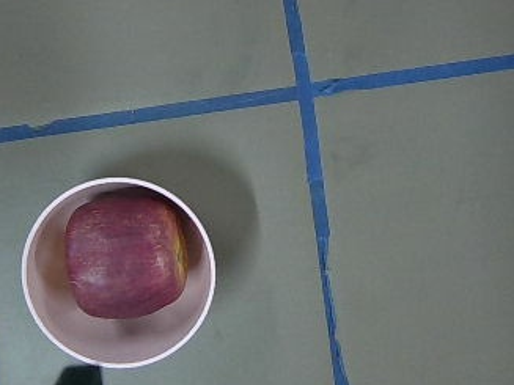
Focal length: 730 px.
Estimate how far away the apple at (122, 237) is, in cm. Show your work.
True size: about 8.2 cm
Edges: (116, 190), (134, 316)
Size in pixels = sqrt((134 - 116)^2 + (316 - 190)^2) = 127 px
Depth = focal length * true size / size in pixels = 730 * 8.2 / 127 = 47.1 cm
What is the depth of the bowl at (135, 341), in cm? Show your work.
True size: about 12.6 cm
Edges: (22, 272), (214, 272)
Size in pixels = 214 - 22 = 192 px
Depth = focal length * true size / size in pixels = 730 * 12.6 / 192 = 47.9 cm
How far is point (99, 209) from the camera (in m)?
0.466
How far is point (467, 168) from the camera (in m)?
0.507
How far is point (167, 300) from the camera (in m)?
0.472
